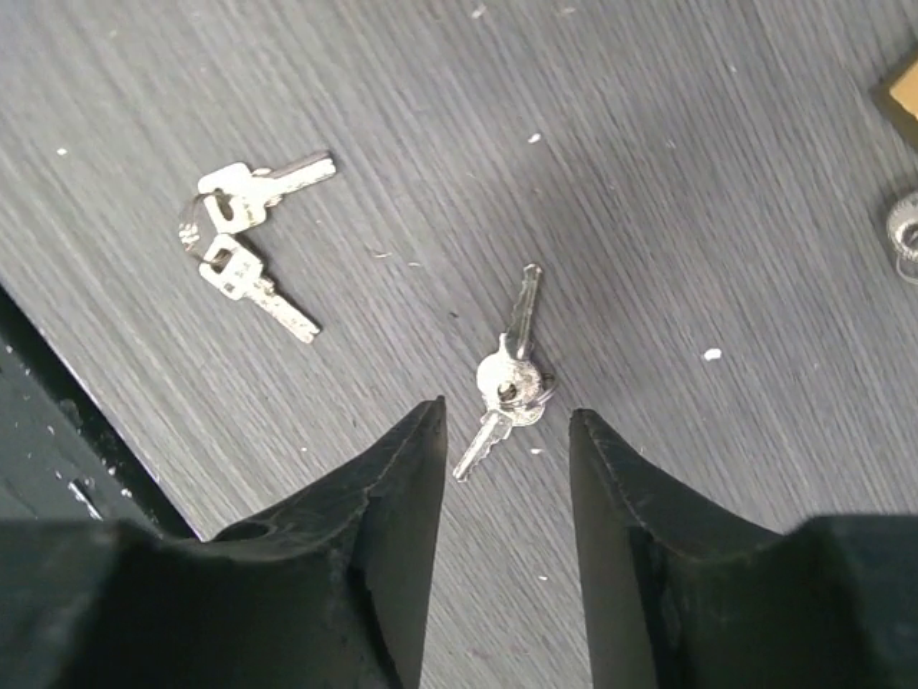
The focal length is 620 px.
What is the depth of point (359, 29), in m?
0.164
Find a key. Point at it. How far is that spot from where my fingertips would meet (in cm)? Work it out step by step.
Where the fingertips would meet: at (501, 417), depth ≈ 14.9 cm
Key: at (230, 269), depth ≈ 18.6 cm
Ahead = object depth − fingertip depth = 18.6 − 14.9 = 3.7 cm
Right of the fingertips ≈ -8.2 cm
Down from the fingertips ≈ -4.0 cm
Straight-line distance = √(ahead² + right² + down²) = √(3.7² + (-8.2)² + (-4.0)²) = 9.8 cm
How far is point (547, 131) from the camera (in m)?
0.168
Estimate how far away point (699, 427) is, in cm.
19.1
